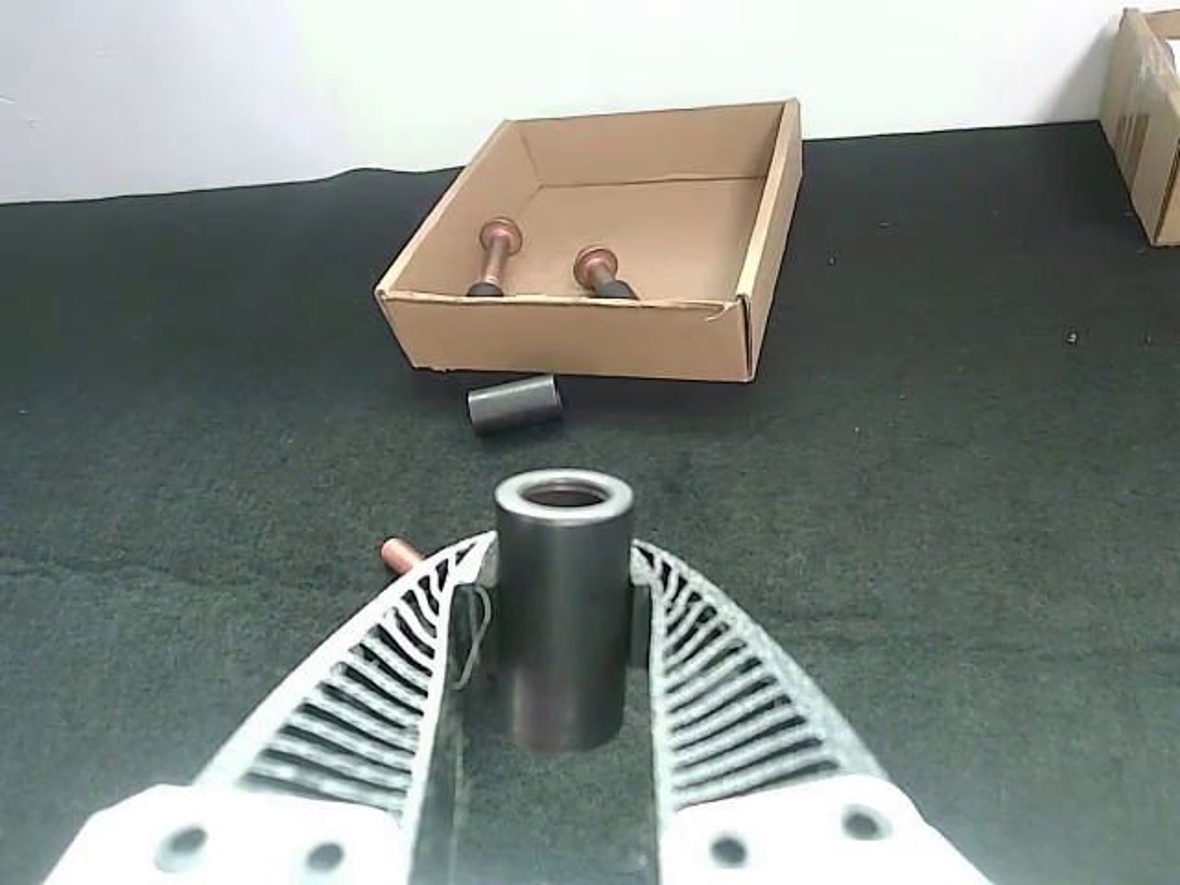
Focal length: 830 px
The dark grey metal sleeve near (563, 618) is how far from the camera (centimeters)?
11.5
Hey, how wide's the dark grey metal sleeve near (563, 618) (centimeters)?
1.9
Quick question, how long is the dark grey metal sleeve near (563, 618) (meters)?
0.040
